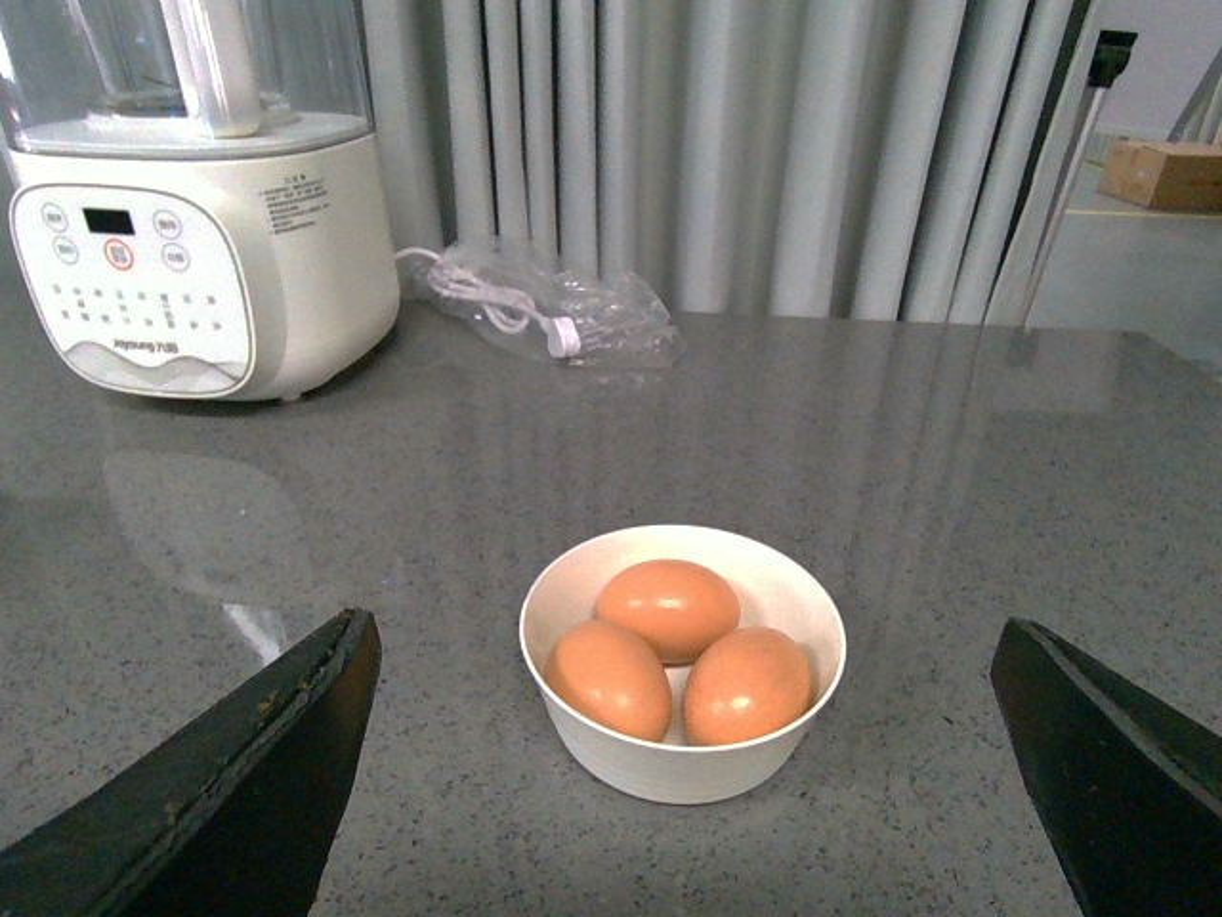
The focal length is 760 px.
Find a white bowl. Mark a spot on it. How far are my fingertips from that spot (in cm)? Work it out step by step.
Where the fingertips would meet: at (671, 639), depth ≈ 10.0 cm
White bowl: at (783, 597), depth ≈ 30.8 cm
Ahead = object depth − fingertip depth = 30.8 − 10.0 = 20.8 cm
Right of the fingertips ≈ 6.2 cm
Down from the fingertips ≈ 3.0 cm
Total distance = √(ahead² + right² + down²) = √(20.8² + 6.2² + 3.0²) = 21.9 cm
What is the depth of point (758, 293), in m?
0.741
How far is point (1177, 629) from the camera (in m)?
0.346
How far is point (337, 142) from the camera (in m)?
0.495
